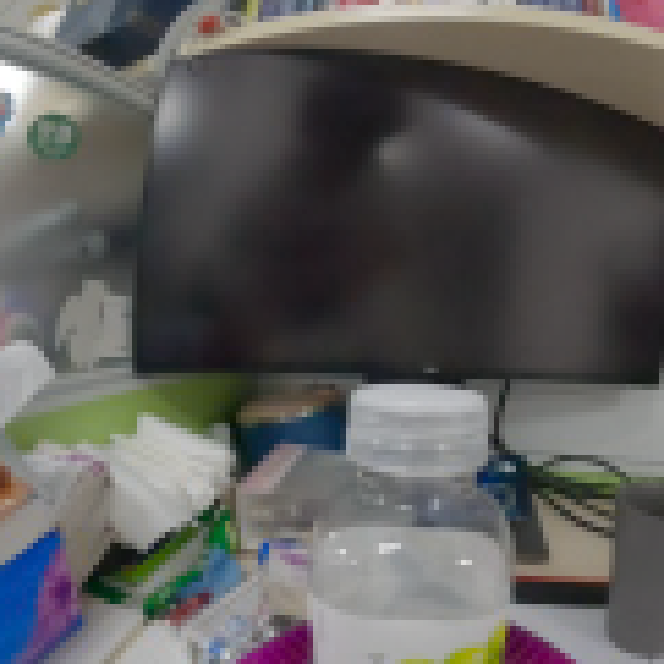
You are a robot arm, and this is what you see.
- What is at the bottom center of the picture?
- It is a clear plastic bottle with a white cap.
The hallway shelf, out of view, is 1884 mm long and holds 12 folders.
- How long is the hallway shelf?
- 1884 mm
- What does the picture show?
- A cluttered desk with a large dark monitor, a clear bottle with a white cap, tissues, cables and other small items.
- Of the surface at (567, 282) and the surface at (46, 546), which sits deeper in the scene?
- That's the surface at (567, 282).
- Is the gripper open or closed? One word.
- Open
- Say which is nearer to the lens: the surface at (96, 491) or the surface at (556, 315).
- The surface at (96, 491) is closer to the camera.
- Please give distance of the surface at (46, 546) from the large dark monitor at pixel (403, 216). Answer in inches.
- Around 15.1 inches, point to point.
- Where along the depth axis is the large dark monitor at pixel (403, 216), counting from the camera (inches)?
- Estimated at 17.1 inches.
